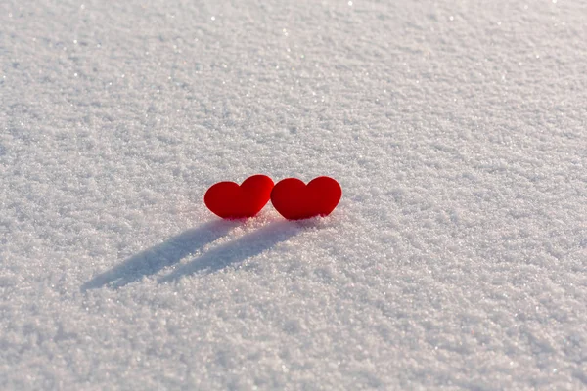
> Give the depth of the heart-shaped object at (239, 197) relative to the camera. [cm] Digits only.
60.1
> What is the distance between the camera and the spot at (67, 287)? [cm] Digits only.
55.9
> What is the depth value of the spot at (411, 152)? [cm] Digits only.
67.6
> Now find how far the spot at (67, 287) is from the heart-shaped object at (239, 197). [cm] Digits only.
10.8
> What is the depth value of the spot at (204, 256)? [cm] Digits only.
58.0
> Depth of the spot at (452, 203) from the viewer? [cm] Digits only.
62.3
> distance the spot at (411, 152) and the spot at (204, 256)
[cm] Digits only.
16.8
